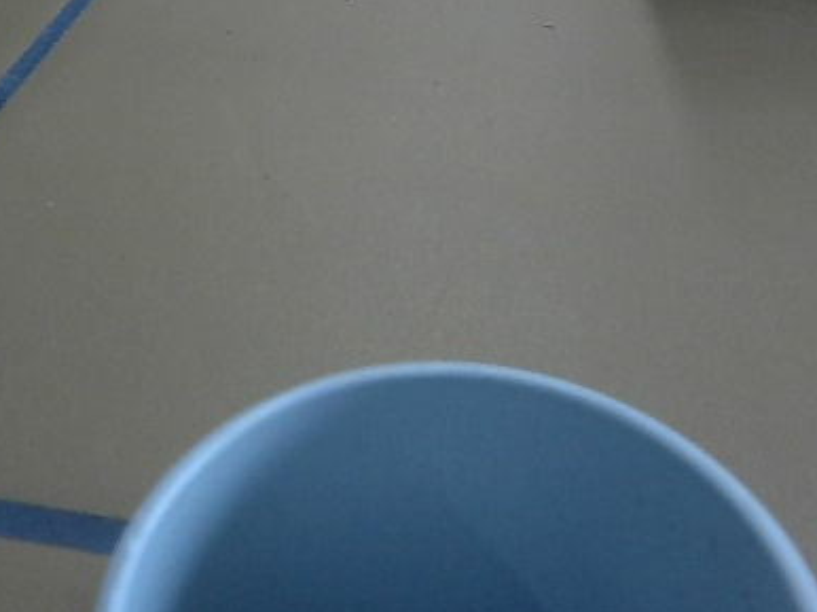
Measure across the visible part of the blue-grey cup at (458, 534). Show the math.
Actual size ≈ 8.3 cm
Opposite edges: (125, 534), (784, 534)
Size in pixels = 784 - 125 = 659 px
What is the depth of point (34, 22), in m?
0.45
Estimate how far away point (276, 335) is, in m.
0.30
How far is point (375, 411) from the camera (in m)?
0.15
